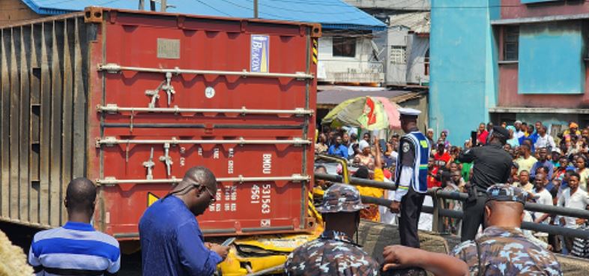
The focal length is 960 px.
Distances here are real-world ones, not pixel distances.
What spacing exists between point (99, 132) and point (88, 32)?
1.02m

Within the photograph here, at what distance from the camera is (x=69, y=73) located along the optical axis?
10.2 meters

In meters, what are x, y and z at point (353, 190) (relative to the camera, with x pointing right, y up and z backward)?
(0.32, -0.28, -5.17)

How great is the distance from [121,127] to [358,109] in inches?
491

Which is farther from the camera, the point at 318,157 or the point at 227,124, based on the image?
the point at 318,157

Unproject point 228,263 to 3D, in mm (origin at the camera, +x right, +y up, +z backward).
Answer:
(-687, -1300, -9984)

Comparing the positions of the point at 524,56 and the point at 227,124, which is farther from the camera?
the point at 524,56

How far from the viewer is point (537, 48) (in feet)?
95.1

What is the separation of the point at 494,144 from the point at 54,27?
194 inches

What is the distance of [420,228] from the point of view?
1265 cm

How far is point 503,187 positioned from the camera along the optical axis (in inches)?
199

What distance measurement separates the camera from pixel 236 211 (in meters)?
10.5

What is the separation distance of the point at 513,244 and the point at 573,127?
1836 centimetres

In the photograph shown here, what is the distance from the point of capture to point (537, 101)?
96.3ft

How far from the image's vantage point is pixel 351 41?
46156 mm

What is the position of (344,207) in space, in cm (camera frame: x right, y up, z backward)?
(26, -36, -504)

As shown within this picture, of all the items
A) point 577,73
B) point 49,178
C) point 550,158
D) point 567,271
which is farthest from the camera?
point 577,73

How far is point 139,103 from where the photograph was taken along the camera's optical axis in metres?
9.92

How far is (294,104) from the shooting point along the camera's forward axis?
35.0 feet

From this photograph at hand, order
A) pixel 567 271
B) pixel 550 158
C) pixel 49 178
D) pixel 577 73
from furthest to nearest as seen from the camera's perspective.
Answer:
pixel 577 73 → pixel 550 158 → pixel 49 178 → pixel 567 271

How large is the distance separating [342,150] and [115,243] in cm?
1661

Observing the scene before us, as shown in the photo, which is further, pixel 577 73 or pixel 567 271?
pixel 577 73

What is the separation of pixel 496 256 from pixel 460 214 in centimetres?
600
